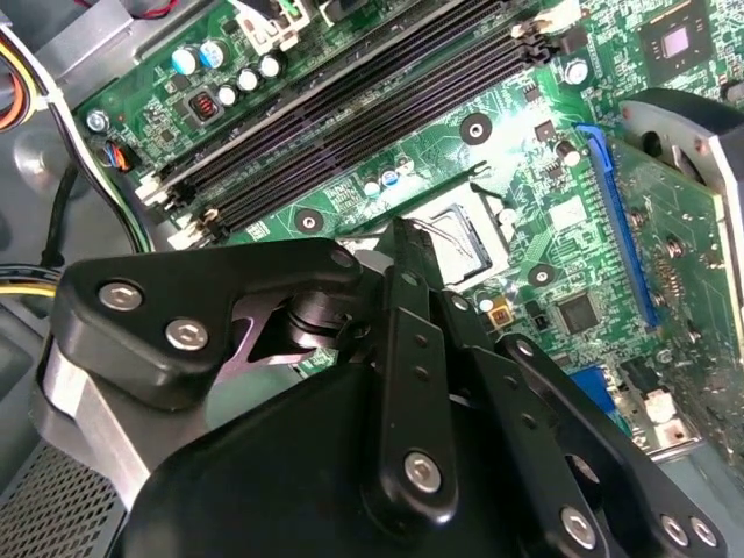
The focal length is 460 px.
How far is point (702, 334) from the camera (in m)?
0.160
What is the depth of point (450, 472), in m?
0.066
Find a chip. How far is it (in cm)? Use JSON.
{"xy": [577, 310], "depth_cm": 21.8}
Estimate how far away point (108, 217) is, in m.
0.201
